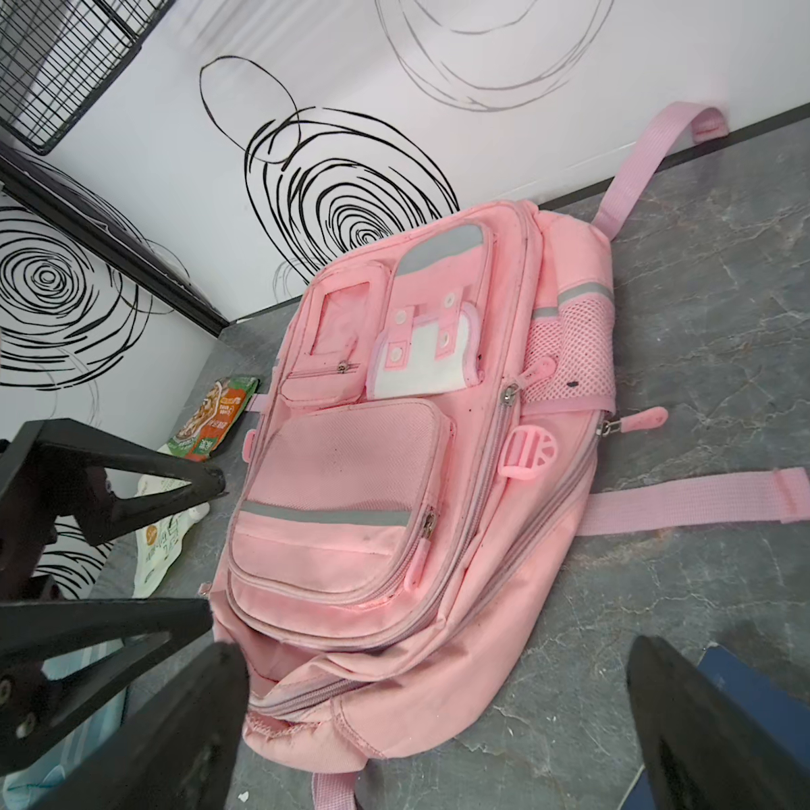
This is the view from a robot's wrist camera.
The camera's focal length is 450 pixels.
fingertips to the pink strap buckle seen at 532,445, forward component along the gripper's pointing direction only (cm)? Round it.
Around 18 cm to go.
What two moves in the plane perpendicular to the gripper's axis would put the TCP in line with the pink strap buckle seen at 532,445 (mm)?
You'd move 64 mm right and 63 mm down.
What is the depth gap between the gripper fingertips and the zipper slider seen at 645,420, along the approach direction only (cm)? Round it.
Close to 19 cm.
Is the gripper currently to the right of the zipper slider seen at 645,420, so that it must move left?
no
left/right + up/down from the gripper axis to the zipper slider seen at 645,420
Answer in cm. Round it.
It's 14 cm right and 5 cm down in the gripper's frame.
